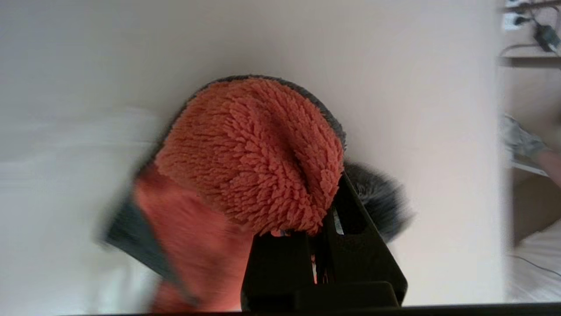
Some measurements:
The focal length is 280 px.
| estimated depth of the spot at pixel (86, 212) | 0.145m. |
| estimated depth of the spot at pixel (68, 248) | 0.147m. |
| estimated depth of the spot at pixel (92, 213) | 0.145m. |
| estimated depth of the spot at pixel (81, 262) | 0.149m. |
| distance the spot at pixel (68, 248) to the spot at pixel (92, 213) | 0.024m. |
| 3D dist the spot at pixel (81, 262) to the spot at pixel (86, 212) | 0.029m. |
